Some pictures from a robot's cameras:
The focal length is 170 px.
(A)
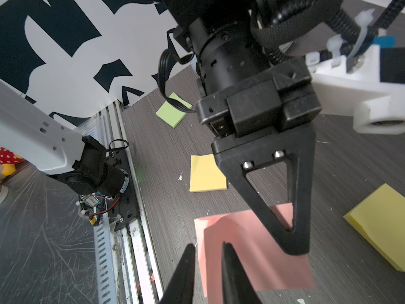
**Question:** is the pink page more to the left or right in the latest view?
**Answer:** Right.

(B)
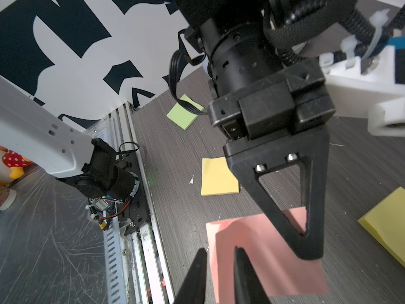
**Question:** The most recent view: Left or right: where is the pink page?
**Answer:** Right.

